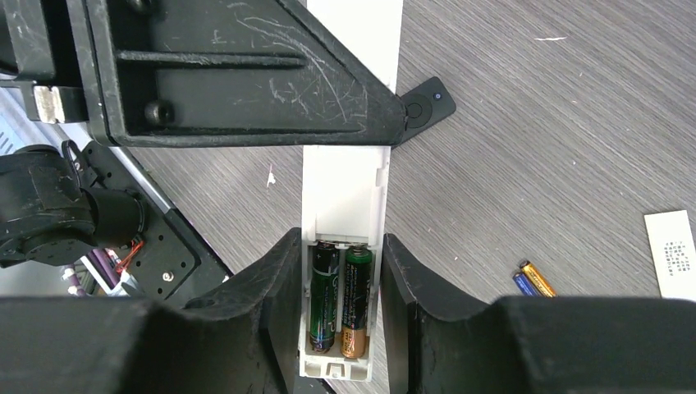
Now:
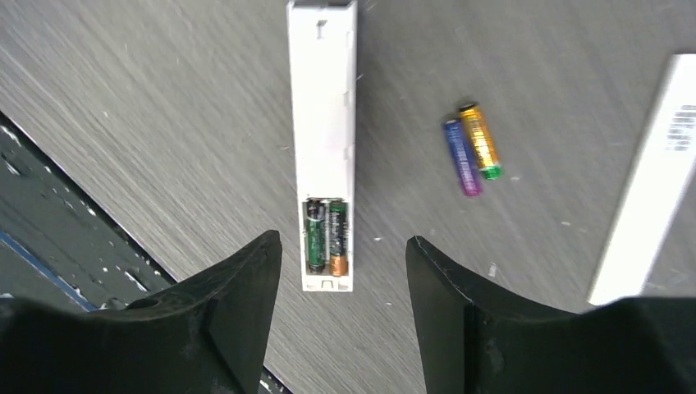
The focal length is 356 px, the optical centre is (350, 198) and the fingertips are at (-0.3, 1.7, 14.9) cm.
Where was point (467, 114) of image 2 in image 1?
[526, 269]
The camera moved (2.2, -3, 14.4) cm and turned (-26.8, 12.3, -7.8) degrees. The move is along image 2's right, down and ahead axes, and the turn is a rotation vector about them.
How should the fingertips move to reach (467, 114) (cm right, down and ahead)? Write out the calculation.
Match in image 1: (526, 269)
Lens distortion: small
With the camera's turn undone = (526, 269) rotated by (26.8, -12.3, 7.8) degrees = (439, 117)
Disparity in x = 439 - 467 = -28 px
Pixels from centre = 439 - 350 = 89 px
Depth = (focal length * move right - pixels from centre * move ahead) / disparity = (356 * 2.2 - 89 * 14.4) / (-28) = (783.2 - 1281.6) / (-28) = -498.4 / (-28) = 17.8 cm
Right of the camera = (x - centre x) * depth / focal length = (467 - 350) * 17.8 / 356 = 5.8 cm
Down from the camera = (y - centre y) * depth / focal length = (114 - 198) * 17.8 / 356 = -4.2 cm
From the fingertips = (right, down, depth) - fingertips = (5.8, -4.2, 17.8) - (-0.3, 1.7, 14.9) = (6.1, -5.9, 2.9) cm
Between the fingers? no
